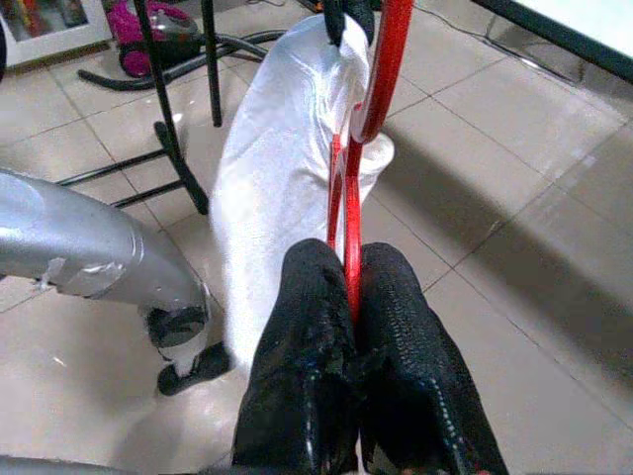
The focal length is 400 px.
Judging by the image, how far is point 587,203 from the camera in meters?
1.205

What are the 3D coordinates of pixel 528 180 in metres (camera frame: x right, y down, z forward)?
(0.665, -0.167, 1.245)

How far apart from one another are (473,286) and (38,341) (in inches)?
39.43

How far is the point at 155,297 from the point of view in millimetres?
519

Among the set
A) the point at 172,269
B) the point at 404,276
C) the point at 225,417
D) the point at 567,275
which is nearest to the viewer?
the point at 404,276

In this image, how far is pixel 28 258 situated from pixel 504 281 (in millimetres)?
999

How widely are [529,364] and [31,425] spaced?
1036 mm

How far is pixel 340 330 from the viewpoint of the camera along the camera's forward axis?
63 millimetres

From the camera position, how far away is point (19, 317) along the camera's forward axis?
0.893m

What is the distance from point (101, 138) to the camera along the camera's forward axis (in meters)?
1.237

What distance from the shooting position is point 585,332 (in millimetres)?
965

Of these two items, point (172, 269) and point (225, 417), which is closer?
point (172, 269)

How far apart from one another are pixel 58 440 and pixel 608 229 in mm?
1432

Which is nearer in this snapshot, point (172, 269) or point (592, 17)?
point (592, 17)

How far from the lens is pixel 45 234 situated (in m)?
0.376

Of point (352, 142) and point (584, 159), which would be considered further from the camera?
point (584, 159)

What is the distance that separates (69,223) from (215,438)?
547 mm

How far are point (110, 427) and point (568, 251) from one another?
3.843 feet

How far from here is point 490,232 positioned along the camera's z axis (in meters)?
1.117

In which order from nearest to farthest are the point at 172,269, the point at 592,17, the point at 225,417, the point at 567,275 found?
1. the point at 592,17
2. the point at 172,269
3. the point at 225,417
4. the point at 567,275

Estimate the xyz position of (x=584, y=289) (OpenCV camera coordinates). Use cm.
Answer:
(69.2, 14.0, 103.0)

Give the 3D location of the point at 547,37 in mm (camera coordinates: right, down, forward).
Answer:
(241, -203, 414)

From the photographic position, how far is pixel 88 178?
1.123m
